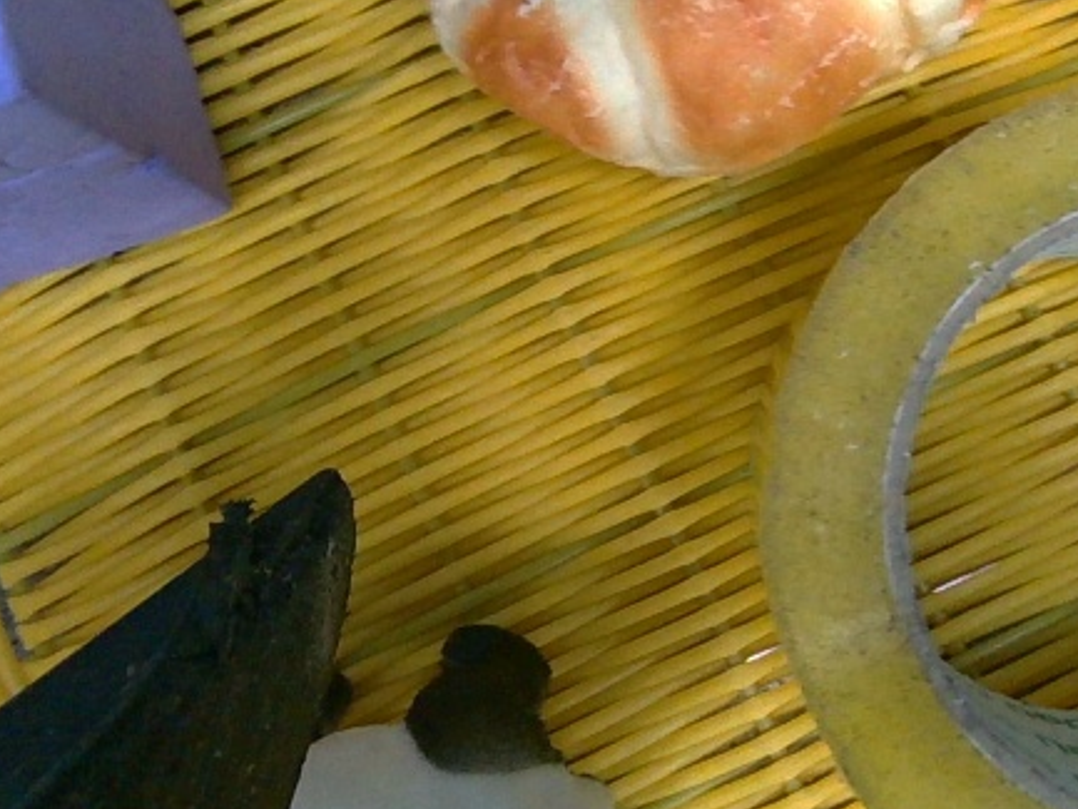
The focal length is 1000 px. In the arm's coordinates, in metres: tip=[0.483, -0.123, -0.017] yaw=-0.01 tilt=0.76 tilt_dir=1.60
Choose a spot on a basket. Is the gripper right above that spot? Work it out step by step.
Basket: at (524, 334)
Spot straight below the gripper: (756, 521)
Offset right in the picture ~ -0.036 m
Offset up in the picture ~ 0.033 m
Picture right, in the arm's axes = (cos(yaw), sin(yaw)) = (cos(-0.01), sin(-0.01)) = (1.000, -0.010)
Picture up, in the arm's axes = (-sin(yaw), cos(yaw)) = (0.010, 1.000)
Move = offset right * picture right + offset up * picture up = -0.036 * (1.000, -0.010) + 0.033 * (0.010, 1.000) = (-0.036, 0.033) m
Target = tip + move = (0.483, -0.123) + (-0.036, 0.033) = (0.447, -0.090) m
Distance to move = sqrt((-0.036)**2 + 0.033**2) = 0.049 m
Lined up (within 0.02 m)? 0.049 >= 0.02, so no
